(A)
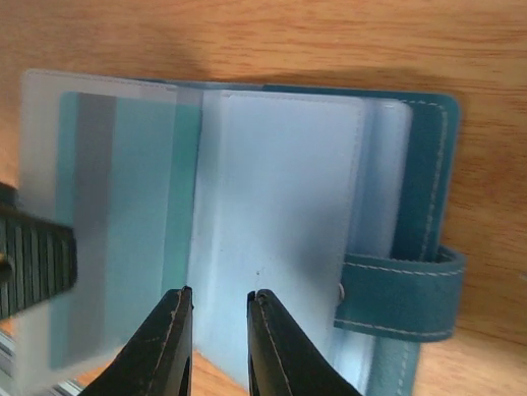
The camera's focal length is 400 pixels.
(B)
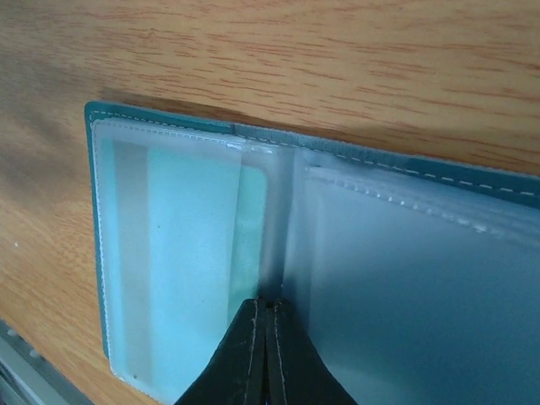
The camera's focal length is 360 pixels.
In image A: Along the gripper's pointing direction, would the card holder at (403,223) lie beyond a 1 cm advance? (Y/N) Y
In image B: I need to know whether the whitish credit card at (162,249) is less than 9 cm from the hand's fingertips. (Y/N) Y
